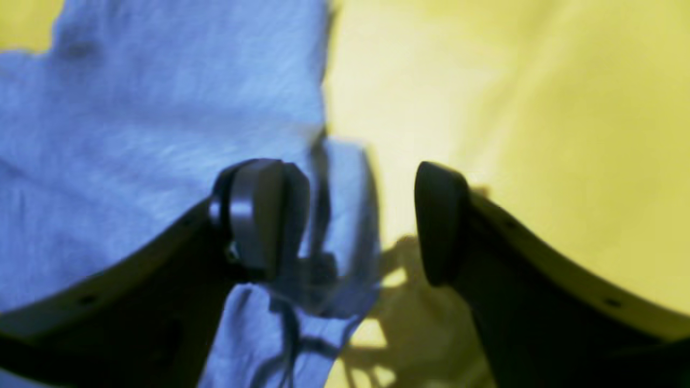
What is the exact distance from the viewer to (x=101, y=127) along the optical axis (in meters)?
0.196

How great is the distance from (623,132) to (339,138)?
0.172m

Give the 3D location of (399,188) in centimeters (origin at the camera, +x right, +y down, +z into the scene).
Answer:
(3.3, -0.4, 18.7)

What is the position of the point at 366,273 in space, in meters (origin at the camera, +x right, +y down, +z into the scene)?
(0.013, 0.049, 0.184)

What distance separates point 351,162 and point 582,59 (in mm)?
152

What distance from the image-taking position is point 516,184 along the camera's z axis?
7.18 inches

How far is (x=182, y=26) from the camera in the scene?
7.52 inches

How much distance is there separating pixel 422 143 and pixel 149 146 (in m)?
0.176

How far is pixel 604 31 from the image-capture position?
6.86 inches

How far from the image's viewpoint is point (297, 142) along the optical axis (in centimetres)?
17.5

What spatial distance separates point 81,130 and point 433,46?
237 mm

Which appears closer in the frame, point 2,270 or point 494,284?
point 494,284

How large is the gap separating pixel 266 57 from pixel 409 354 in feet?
0.696

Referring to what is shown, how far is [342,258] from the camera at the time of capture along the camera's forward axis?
179mm

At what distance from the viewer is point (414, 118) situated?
18.5 cm

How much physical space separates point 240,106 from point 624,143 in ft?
0.786

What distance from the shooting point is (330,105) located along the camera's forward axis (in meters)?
0.189

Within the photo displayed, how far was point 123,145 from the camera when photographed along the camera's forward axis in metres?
0.194

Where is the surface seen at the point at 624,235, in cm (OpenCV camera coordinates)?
(17.1, 2.5, 17.9)

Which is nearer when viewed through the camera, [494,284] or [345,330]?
[494,284]
